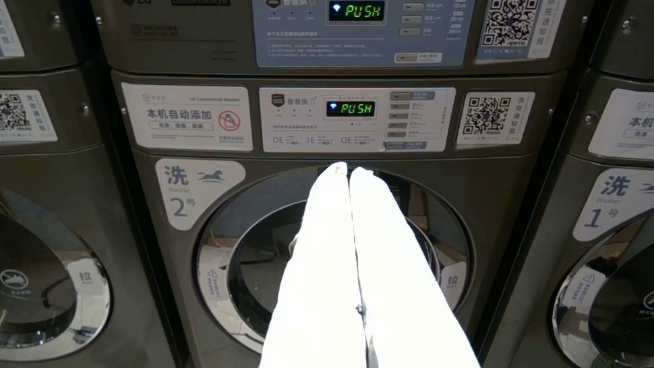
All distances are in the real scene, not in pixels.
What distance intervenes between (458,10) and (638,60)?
26.0cm

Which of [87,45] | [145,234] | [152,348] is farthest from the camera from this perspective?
[152,348]

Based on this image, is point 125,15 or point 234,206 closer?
point 125,15

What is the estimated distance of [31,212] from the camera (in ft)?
2.499

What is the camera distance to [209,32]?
22.97 inches

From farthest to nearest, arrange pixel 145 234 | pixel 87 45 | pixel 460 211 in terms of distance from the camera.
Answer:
pixel 145 234, pixel 460 211, pixel 87 45

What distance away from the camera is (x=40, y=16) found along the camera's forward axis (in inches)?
23.22

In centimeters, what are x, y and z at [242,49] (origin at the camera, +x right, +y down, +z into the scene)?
(-11.4, -17.9, 59.6)

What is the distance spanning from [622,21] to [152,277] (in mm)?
920

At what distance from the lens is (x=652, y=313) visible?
0.883 meters

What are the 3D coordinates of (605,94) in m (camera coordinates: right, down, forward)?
(0.398, -0.127, 0.655)

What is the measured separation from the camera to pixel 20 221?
2.534ft

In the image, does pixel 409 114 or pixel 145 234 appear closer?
pixel 409 114

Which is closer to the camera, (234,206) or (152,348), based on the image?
(234,206)

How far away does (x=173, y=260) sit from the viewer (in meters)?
0.832

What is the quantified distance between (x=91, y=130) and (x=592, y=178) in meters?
0.806

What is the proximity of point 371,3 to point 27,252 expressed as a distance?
773 mm

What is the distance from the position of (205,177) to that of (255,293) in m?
0.300

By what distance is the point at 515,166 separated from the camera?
73.0cm

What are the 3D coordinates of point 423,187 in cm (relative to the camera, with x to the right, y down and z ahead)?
(15.8, 0.6, 73.7)

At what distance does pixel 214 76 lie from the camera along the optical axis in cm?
61.9

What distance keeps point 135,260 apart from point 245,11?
55.4 cm

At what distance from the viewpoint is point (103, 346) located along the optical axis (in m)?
0.983
